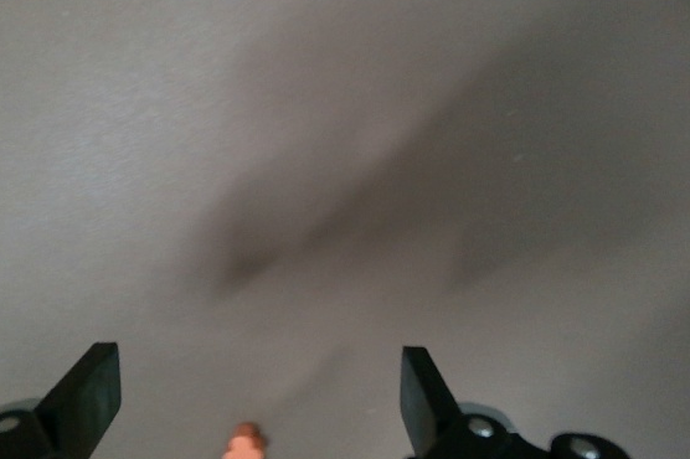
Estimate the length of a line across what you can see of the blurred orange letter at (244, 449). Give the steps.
True size ≈ 1.8 cm
Endpoints: (225, 449), (266, 449)
Apparent size = 266 - 225 = 41 px
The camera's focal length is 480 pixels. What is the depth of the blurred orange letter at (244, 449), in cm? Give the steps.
Depth = focal length × true size / apparent size = 480 × 1.8 / 41 = 21.1 cm
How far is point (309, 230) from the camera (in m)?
0.195
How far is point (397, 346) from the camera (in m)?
0.206
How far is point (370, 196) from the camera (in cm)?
19.2
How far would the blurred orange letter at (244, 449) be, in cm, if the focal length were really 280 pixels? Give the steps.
Depth = focal length × true size / apparent size = 280 × 1.8 / 41 = 12.3 cm
